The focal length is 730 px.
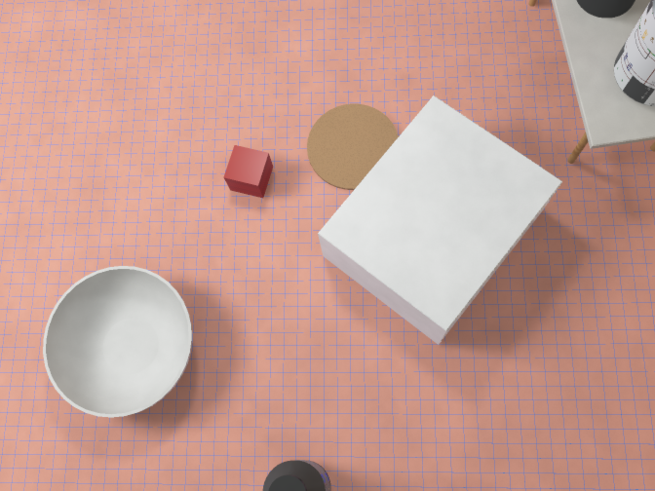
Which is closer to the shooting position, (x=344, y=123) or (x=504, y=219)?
(x=504, y=219)

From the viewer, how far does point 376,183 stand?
0.713m

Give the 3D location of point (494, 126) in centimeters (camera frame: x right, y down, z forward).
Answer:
(18.6, -13.3, 81.4)

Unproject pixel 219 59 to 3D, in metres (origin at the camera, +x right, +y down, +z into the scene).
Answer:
(-0.128, -0.220, 0.858)

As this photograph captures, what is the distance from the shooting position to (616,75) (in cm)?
70.7

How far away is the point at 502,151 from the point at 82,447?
519 millimetres

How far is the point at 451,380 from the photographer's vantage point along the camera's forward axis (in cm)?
73.9

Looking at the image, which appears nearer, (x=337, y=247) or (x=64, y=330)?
(x=337, y=247)

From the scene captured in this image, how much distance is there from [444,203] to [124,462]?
0.414 meters

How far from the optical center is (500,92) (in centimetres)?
82.5

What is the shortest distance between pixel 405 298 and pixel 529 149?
0.248m

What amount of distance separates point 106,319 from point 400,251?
1.062ft

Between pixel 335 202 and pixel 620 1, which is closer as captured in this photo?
pixel 620 1

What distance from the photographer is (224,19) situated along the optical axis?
34.36 inches

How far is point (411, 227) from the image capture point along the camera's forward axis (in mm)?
698

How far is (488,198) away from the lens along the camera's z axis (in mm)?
702

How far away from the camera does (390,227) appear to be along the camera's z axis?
2.294ft
